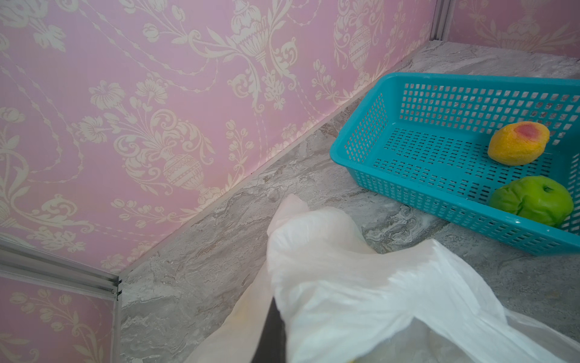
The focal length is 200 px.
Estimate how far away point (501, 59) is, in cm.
52.2
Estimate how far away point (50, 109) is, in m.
0.325
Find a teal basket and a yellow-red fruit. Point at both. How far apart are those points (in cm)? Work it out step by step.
Teal basket: at (345, 151), depth ≈ 41.7 cm
Yellow-red fruit: at (518, 143), depth ≈ 34.1 cm
Difference across the image ≈ 27.0 cm
Depth difference = 41.7 - 34.1 = 7.6 cm
Straight-line distance = √(difference across the image² + depth difference²) = √(27.0² + 7.6²) = 28.0 cm
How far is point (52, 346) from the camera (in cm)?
37.7
